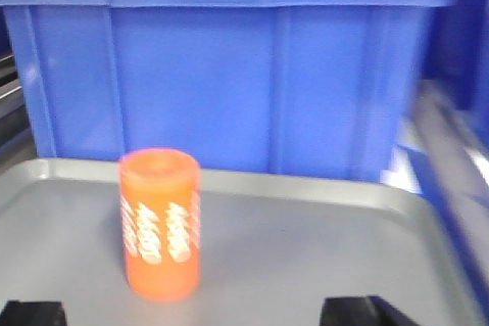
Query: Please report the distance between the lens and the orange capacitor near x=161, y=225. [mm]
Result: Approx. 291 millimetres
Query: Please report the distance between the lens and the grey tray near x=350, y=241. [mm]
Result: Approx. 366 millimetres
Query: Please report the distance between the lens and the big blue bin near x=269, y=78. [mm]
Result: Approx. 404 millimetres
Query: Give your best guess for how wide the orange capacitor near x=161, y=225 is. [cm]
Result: Approx. 4.7 centimetres
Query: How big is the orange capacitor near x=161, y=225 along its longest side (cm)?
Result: Approx. 9.4 centimetres
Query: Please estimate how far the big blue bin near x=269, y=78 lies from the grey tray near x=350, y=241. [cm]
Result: Approx. 14.3 centimetres
